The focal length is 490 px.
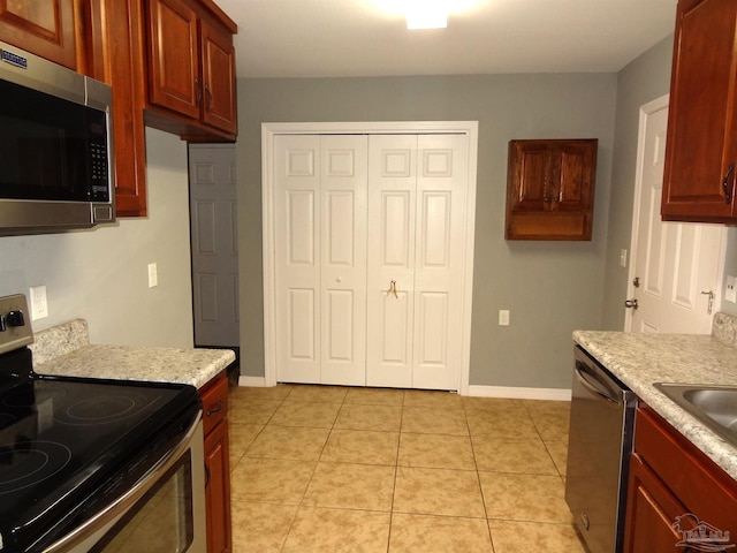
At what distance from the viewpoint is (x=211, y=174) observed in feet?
15.5

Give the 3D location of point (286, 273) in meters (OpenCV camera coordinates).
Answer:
(-0.65, -0.02, 3.89)

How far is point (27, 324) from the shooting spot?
1609mm

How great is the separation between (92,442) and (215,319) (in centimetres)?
389

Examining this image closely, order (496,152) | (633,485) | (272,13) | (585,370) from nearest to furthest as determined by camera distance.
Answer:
(633,485) < (585,370) < (272,13) < (496,152)

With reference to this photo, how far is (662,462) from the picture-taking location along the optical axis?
1.43m

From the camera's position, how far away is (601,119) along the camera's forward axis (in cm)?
348

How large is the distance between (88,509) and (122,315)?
1346mm

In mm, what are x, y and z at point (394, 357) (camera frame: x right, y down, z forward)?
(207, 648, 3922)

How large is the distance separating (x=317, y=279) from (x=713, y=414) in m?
2.81

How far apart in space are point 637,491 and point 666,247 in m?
1.60

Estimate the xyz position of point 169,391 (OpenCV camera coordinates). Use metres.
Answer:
(-0.60, 0.35, 1.48)

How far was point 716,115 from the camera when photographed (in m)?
1.64

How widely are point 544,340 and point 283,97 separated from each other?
269cm

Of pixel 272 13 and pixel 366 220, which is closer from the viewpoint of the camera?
pixel 272 13

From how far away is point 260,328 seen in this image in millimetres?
3953

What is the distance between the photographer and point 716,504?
3.82 feet

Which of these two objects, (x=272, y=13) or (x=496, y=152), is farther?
(x=496, y=152)

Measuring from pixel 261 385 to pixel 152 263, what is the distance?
187cm

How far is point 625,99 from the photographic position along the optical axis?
129 inches

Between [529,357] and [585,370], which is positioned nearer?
[585,370]

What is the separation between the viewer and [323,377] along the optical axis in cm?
399

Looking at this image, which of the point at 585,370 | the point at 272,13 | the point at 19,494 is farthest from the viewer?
the point at 272,13
